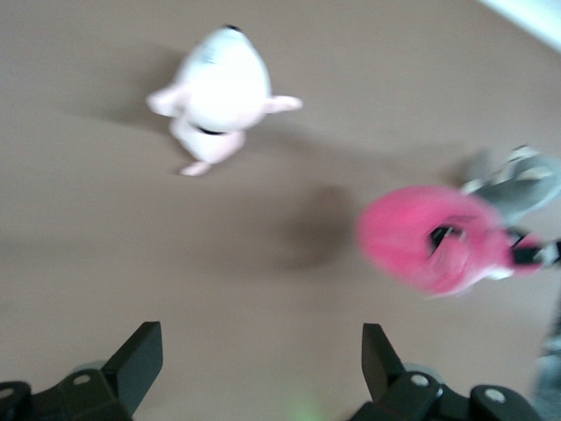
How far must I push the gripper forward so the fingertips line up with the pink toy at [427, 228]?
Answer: about 0.245m
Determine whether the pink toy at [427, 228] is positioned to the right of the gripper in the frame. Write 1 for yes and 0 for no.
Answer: 1
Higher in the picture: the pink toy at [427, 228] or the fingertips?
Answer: the pink toy at [427, 228]
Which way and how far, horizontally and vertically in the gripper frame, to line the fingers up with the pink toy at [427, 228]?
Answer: right by 0.183m, up by 0.024m
